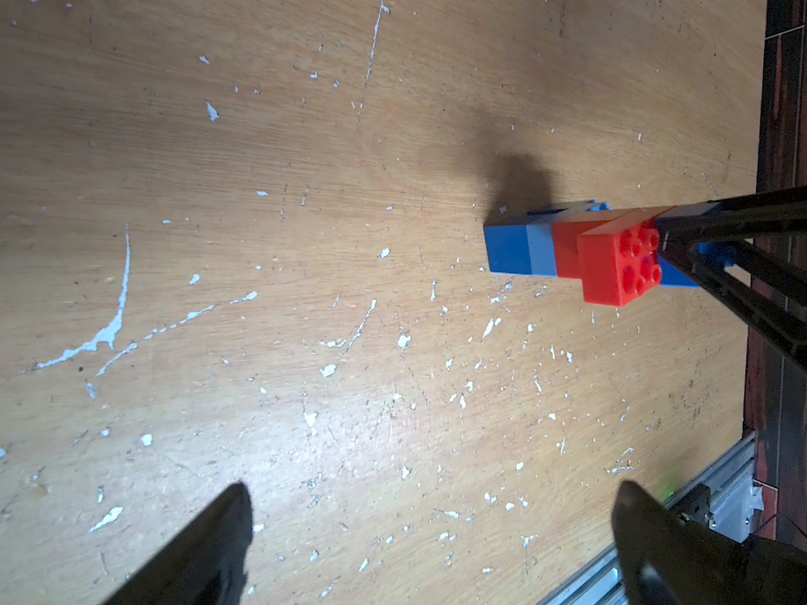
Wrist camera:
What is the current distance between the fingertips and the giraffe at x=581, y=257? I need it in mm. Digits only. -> 149
